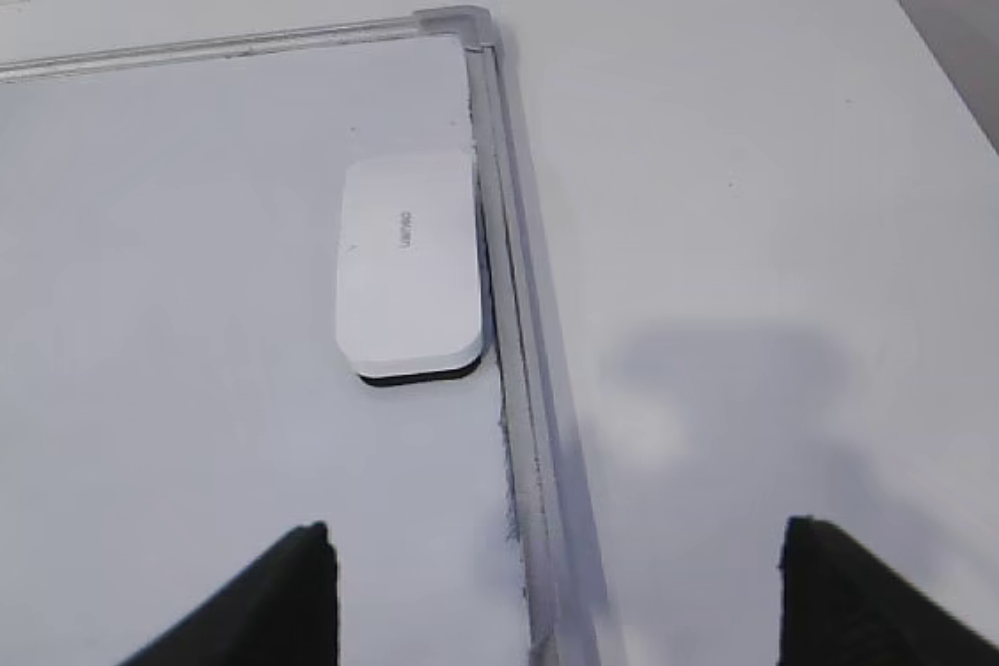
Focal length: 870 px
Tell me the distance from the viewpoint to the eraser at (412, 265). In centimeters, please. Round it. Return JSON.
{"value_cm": 37}
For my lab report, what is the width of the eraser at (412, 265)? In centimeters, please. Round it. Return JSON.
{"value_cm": 6}
